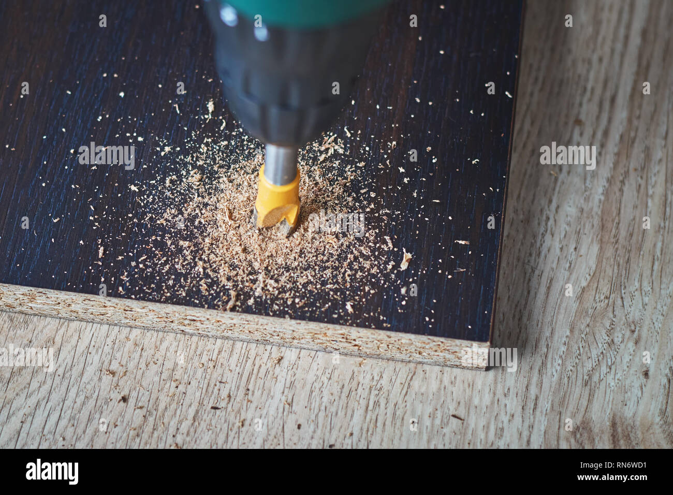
range to the drill bit at 278,190: 39 cm
the point at 528,353 depth estimate: 43 cm
camera-to-point at 412,221 distance: 42 cm
the point at 533,135 camera distance: 48 cm
the point at 536,178 z-depth: 46 cm
distance between the drill bit at 278,190 and the point at 536,178: 14 cm
distance between the point at 528,353 and the point at 533,135: 11 cm
